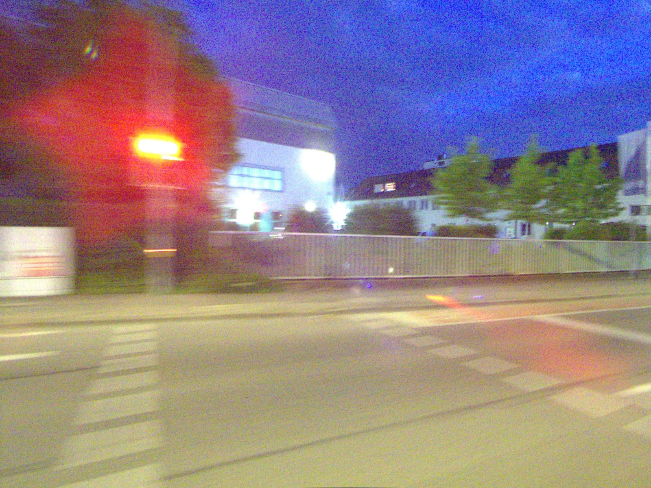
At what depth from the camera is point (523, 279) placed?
44.6ft

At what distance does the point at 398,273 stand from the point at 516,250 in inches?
229

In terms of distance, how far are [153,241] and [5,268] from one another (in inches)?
113

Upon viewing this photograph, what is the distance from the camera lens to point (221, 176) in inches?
833

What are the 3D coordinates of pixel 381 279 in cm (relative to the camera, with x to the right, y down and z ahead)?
(166, 98, 1159)

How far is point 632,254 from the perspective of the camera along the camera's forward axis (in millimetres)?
16151

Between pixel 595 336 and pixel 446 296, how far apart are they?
396 centimetres

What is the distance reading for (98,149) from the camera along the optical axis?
12.1 m

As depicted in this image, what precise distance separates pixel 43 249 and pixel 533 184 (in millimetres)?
15904

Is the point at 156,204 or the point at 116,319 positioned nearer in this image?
the point at 116,319

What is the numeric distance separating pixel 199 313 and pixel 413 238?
8.76 meters

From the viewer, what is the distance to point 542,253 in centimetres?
1434

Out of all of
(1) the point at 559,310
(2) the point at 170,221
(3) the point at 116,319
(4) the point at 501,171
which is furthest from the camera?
(4) the point at 501,171

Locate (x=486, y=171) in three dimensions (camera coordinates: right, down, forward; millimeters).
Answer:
(6436, -2778, 15566)

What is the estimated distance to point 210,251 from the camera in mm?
10468

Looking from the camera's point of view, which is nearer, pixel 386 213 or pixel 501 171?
pixel 386 213

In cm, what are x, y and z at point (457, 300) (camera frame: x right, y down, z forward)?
(323, 133, 959)

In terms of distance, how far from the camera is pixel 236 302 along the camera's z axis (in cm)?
897

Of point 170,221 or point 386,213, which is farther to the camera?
point 386,213

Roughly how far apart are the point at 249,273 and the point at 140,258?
8.52 ft

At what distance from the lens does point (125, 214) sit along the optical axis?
10137mm

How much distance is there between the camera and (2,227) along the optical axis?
896cm

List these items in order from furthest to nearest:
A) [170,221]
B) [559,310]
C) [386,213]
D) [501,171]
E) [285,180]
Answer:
[501,171] > [285,180] > [386,213] > [170,221] > [559,310]
